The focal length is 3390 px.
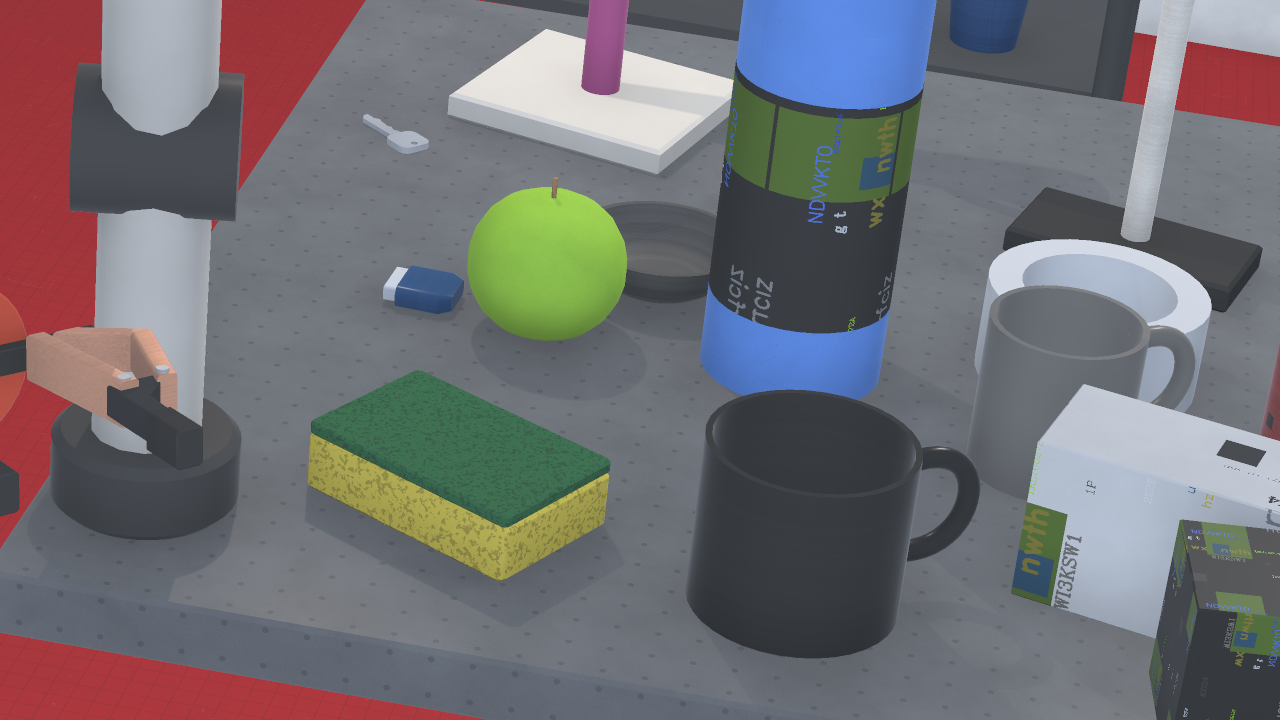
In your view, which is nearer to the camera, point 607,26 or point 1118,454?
point 1118,454

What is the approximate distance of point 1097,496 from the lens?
1.439 meters

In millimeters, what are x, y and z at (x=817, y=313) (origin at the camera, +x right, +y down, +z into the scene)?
(83, -22, 1585)

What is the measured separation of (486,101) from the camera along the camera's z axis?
185.4cm

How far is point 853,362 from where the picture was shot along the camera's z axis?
5.273ft

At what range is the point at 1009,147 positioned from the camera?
6.264 ft

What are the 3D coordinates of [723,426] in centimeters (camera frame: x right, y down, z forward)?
(3.5, 2.8, 143.9)

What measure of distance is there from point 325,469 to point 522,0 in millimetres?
1212

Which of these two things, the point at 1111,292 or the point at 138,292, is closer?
the point at 138,292

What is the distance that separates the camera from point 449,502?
4.738 ft

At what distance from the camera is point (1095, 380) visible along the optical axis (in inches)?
59.89

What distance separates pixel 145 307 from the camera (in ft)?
4.611

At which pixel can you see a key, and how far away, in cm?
(398, 138), 182.7 cm

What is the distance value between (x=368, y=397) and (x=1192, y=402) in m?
0.418

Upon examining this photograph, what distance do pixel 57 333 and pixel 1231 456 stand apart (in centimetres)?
52.9

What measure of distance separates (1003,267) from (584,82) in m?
0.325

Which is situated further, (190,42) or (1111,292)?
(1111,292)

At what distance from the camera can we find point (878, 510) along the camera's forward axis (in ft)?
4.557
